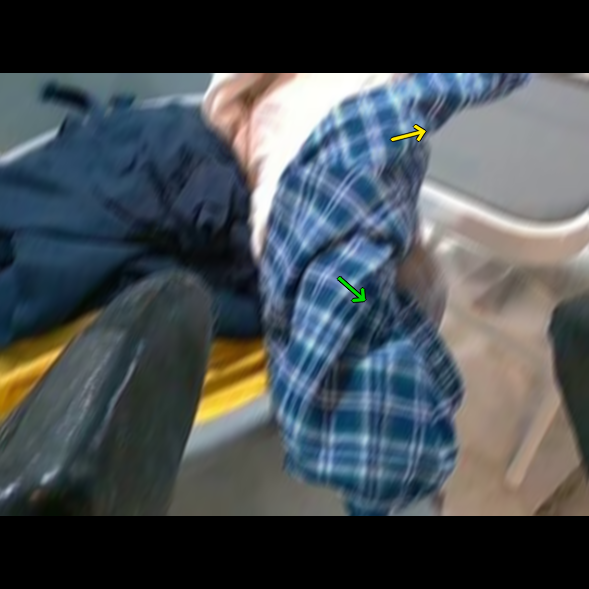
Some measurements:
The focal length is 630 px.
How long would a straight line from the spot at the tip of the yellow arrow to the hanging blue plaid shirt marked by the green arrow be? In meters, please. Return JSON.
{"result_m": 0.093}
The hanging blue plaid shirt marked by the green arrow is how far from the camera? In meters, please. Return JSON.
{"result_m": 0.248}
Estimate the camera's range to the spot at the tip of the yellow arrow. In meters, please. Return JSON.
{"result_m": 0.287}
